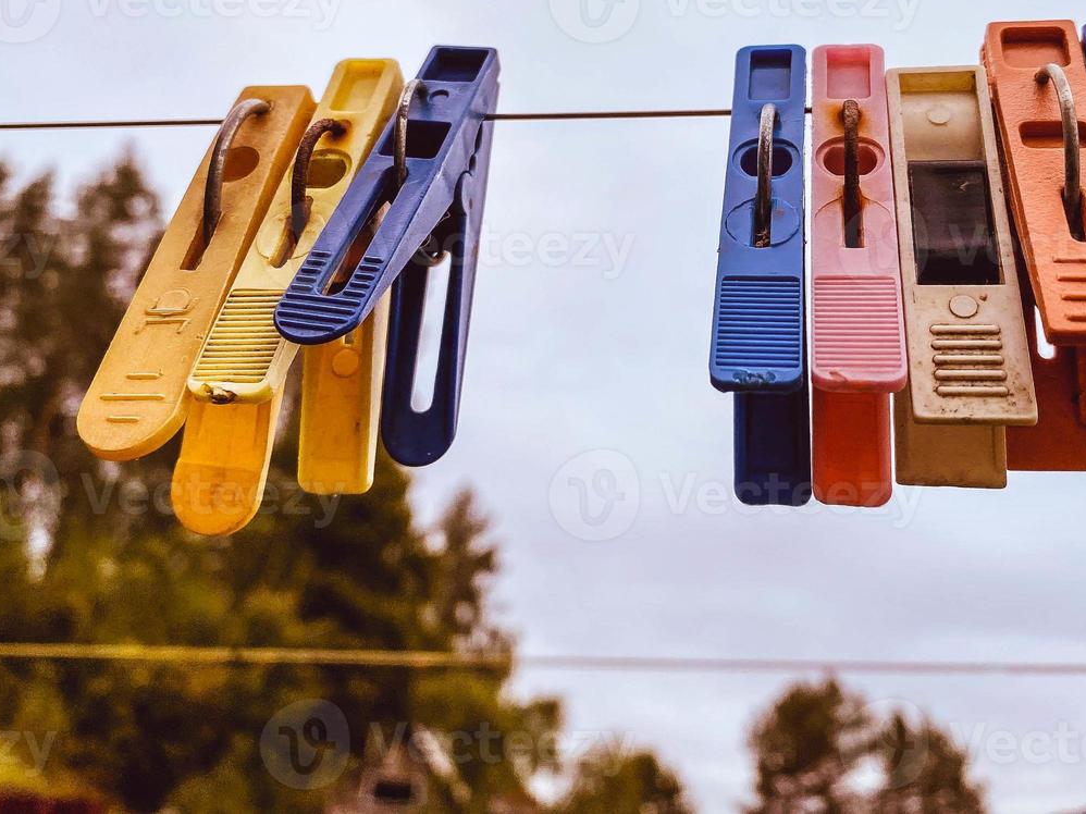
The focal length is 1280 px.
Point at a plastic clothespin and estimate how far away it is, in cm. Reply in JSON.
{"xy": [254, 331], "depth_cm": 19.1}
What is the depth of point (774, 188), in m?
0.203
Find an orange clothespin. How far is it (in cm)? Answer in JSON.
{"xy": [853, 278], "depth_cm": 18.8}
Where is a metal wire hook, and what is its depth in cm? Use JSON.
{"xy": [1068, 140], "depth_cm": 19.4}
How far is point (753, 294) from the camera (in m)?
0.187
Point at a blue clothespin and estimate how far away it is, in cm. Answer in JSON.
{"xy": [765, 279], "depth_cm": 19.0}
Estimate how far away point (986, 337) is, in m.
0.179
